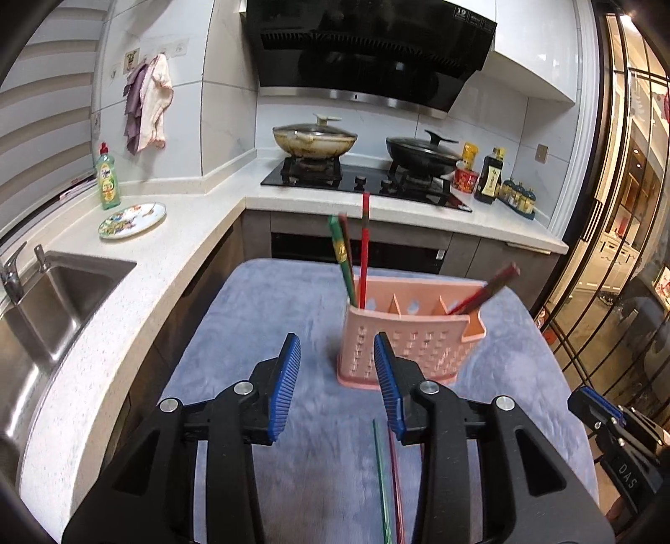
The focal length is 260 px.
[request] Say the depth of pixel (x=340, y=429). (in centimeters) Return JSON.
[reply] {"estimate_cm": 27.8}
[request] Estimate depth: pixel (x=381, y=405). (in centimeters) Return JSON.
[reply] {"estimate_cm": 31.1}
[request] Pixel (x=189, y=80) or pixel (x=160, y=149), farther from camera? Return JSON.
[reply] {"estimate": "pixel (x=160, y=149)"}
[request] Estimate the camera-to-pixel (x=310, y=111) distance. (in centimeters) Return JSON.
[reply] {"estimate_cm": 105.9}
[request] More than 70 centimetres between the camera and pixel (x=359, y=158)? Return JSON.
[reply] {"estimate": true}
